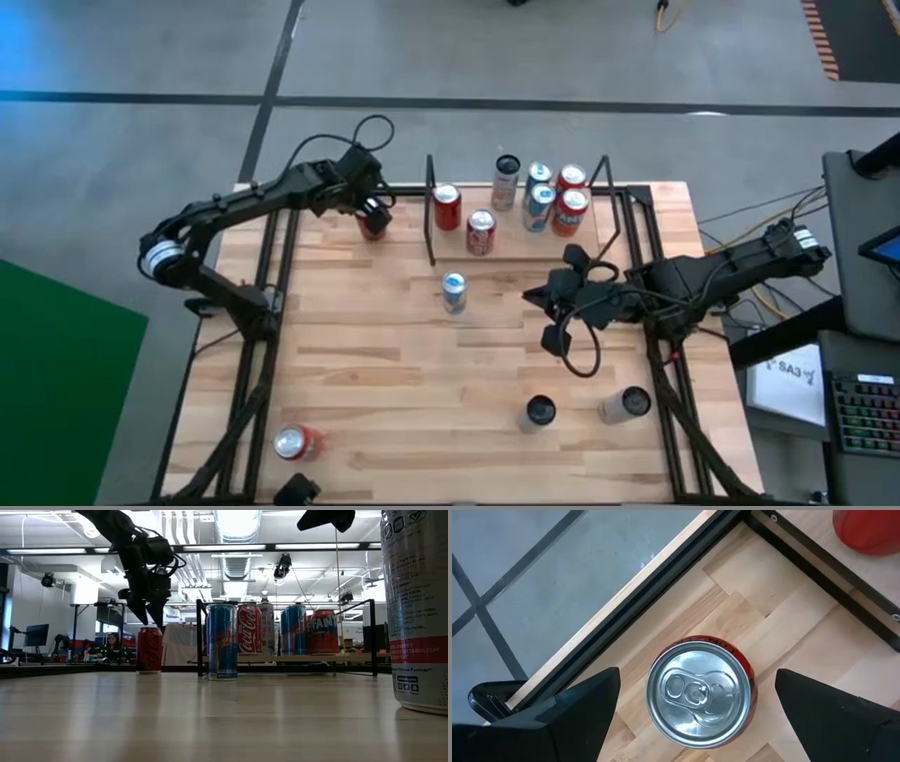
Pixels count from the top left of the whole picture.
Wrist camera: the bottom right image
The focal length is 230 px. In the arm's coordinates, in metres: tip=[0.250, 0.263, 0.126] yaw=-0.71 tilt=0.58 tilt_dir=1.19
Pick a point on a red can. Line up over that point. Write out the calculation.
Red can: pixel (696, 693)
Spot straight below the gripper: (700, 678)
Offset right in the image ≈ -0.003 m
Offset up in the image ≈ -0.008 m
Image right, in the arm's axes = (cos(yaw), sin(yaw)) = (cos(-0.71), sin(-0.71)) = (0.758, -0.652)
Image up, in the arm's axes = (-sin(yaw), cos(yaw)) = (0.652, 0.758)
Move = offset right × image right + offset up × image up = -0.003 × (0.758, -0.652) + (-0.008) × (0.652, 0.758) = (-0.007, -0.004) m
Target = tip + move = (0.250, 0.263) + (-0.007, -0.004) = (0.243, 0.259) m
Distance to move = √((-0.007)² + (-0.004)²) = 0.008 m
Lined up before moving (within 0.02 m)? 0.008 < 0.02, so yes
